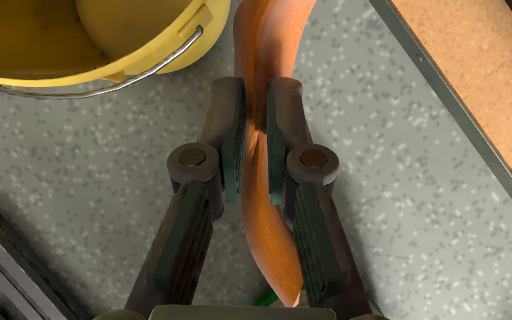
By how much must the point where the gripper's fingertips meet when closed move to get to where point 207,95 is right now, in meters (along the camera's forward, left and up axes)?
(0.354, 0.066, 0.074)

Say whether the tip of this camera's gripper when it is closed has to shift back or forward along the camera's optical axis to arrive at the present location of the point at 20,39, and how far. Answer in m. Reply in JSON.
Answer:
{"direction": "forward", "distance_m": 0.200}

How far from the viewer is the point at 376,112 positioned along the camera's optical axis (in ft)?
1.601

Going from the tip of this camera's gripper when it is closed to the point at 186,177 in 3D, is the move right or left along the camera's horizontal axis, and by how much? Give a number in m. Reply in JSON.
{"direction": "left", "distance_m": 0.019}

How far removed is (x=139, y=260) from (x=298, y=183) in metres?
0.478

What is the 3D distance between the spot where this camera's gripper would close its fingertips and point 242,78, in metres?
0.019

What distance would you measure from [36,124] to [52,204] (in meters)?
0.114

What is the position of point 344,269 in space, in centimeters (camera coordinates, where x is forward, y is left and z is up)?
(7.8, -1.9, -2.4)

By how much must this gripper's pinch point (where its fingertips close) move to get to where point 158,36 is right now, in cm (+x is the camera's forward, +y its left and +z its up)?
(8.8, 6.0, 6.3)

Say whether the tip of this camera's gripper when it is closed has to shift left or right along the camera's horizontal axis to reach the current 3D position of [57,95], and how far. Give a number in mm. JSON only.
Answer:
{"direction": "left", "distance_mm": 139}

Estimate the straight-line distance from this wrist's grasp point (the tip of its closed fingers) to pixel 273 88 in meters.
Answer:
0.015

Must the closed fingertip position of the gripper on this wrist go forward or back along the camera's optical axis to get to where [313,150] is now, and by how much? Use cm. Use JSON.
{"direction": "back", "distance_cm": 3.2}

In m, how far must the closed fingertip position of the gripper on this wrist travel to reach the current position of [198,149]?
0.037

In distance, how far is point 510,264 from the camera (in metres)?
0.511

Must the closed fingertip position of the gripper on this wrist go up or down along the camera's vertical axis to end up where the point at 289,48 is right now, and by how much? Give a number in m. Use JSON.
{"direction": "up", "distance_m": 0.035}

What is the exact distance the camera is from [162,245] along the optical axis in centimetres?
8.2

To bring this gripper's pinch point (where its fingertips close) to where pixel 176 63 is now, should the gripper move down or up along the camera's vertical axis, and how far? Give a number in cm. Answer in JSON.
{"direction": "up", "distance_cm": 9.3}

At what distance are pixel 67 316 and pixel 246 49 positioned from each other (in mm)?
515

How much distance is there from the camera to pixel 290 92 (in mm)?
129

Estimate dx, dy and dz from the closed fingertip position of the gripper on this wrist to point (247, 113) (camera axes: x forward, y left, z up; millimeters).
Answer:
(5, 3, 5)
